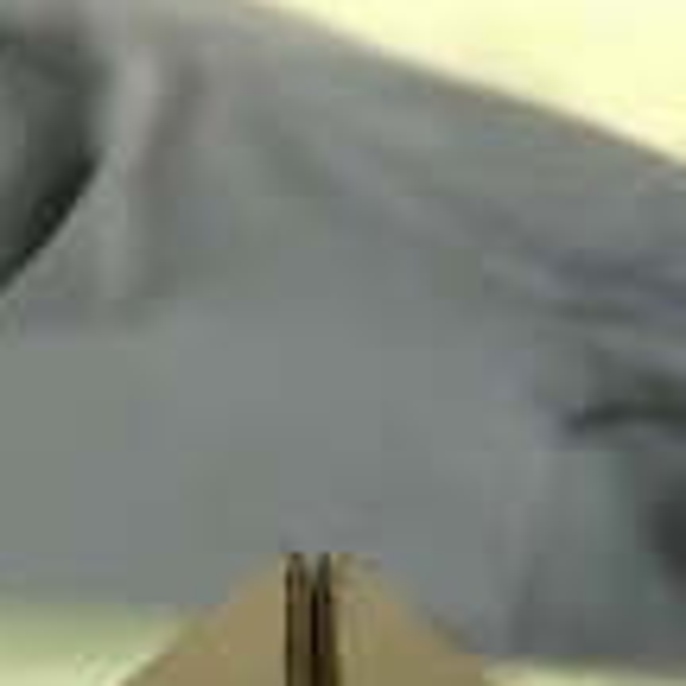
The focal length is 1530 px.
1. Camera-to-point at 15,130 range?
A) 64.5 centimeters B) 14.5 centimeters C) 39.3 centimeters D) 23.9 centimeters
C
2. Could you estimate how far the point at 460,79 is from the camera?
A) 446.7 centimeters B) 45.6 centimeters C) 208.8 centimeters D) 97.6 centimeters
B
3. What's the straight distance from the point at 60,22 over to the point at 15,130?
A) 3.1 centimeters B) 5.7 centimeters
A
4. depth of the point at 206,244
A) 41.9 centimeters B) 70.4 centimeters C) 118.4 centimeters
A
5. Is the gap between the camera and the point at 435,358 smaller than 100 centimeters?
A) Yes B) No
A
